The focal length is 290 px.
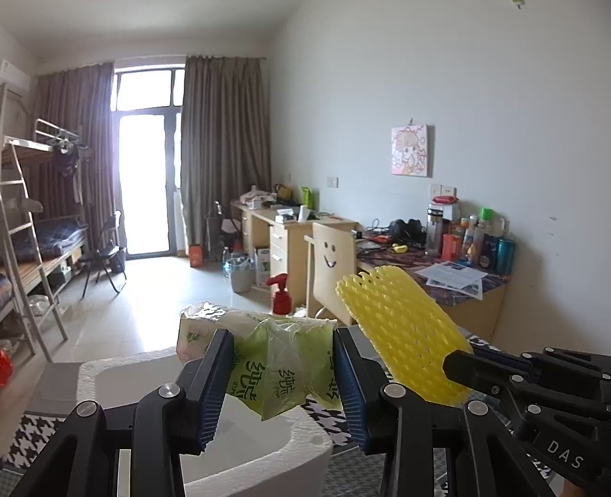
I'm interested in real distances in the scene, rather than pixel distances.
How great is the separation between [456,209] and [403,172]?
46.1cm

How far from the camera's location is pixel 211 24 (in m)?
2.682

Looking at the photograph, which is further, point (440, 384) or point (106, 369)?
point (106, 369)

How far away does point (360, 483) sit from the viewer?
253 mm

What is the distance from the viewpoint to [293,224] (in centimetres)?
190.5

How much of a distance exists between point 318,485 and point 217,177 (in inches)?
146.50

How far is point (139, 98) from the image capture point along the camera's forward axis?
9.772 ft

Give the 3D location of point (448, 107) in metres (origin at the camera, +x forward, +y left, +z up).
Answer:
(1.246, -0.760, 0.739)

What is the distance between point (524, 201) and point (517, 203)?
0.038 metres

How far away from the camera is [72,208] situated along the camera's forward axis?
2.687 meters

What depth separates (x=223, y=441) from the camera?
0.270 meters

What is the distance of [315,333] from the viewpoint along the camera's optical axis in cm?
10.9

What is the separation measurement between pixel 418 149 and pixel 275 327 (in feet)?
5.365

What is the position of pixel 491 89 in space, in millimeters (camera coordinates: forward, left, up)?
(986, -883, 742)

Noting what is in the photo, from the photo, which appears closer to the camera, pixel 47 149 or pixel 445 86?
pixel 445 86

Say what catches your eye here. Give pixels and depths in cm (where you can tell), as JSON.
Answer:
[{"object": "yellow foam mesh sleeve", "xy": [401, 324]}, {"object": "white foam box", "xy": [279, 464], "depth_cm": 14.2}, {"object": "soft green-and-white plastic tissue pack", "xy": [274, 357], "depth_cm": 10.0}, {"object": "black-and-white houndstooth cloth", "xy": [31, 441]}]

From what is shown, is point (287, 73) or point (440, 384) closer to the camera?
point (440, 384)

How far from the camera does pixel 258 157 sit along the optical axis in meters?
3.710
